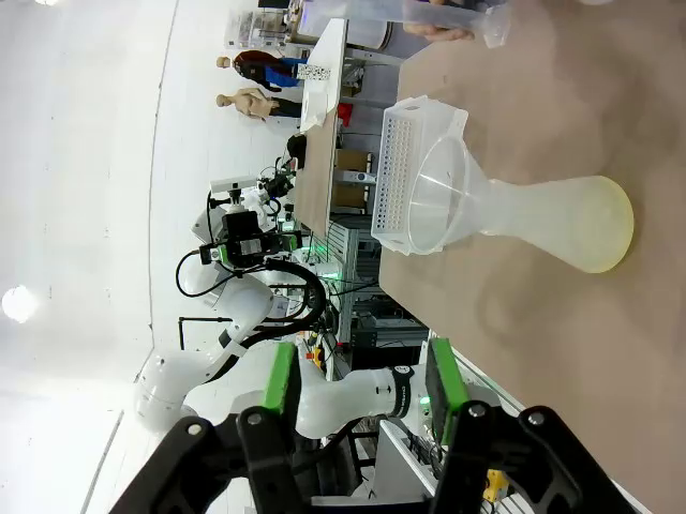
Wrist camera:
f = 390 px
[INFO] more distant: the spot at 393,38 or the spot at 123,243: The spot at 123,243.
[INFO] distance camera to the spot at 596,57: 34 centimeters.
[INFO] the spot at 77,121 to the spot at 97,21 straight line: 128 centimeters.
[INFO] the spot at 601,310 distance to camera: 35 centimeters.
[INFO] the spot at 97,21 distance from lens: 329 centimeters.
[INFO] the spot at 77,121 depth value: 349 centimeters.
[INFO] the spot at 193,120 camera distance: 394 centimeters.
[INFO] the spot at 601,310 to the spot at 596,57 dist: 29 centimeters.
